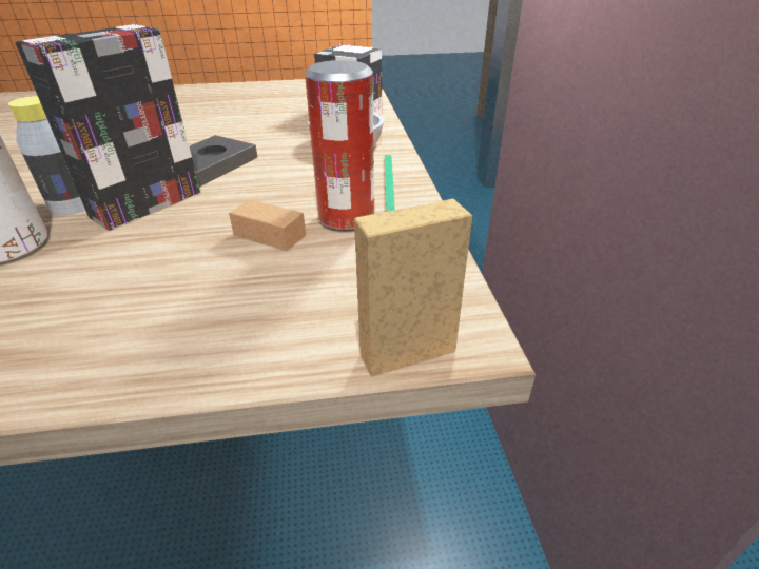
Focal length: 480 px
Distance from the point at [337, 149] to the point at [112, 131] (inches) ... 7.7 inches
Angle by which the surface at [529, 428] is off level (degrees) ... 90 deg
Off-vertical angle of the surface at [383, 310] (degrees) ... 0 deg
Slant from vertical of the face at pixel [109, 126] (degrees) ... 0 deg
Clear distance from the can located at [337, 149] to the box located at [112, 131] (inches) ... 5.4 inches
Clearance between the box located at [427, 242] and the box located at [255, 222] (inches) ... 5.5 inches
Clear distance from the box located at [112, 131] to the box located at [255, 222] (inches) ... 3.5 inches
